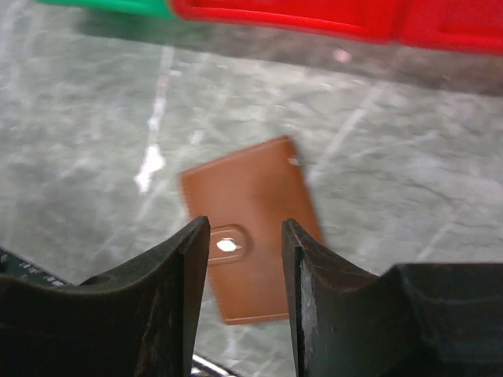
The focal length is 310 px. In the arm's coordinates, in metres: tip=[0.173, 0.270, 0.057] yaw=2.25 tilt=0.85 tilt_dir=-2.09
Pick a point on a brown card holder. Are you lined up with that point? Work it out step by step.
Brown card holder: at (248, 190)
Spot straight below the gripper: (274, 209)
Gap right in the image ≈ -0.016 m
Gap up in the image ≈ 0.010 m
Image right, in the arm's axes = (cos(yaw), sin(yaw)) = (cos(2.25), sin(2.25)) = (-0.628, 0.778)
Image up, in the arm's axes = (-sin(yaw), cos(yaw)) = (-0.778, -0.628)
Move = gap right × image right + gap up × image up = -0.016 × (-0.628, 0.778) + 0.010 × (-0.778, -0.628) = (0.002, -0.019) m
Target = tip + move = (0.173, 0.270) + (0.002, -0.019) = (0.175, 0.251) m
Length of the move = √(0.002² + (-0.019)²) = 0.019 m
Lined up (within 0.02 m)? 0.019 < 0.02, so yes
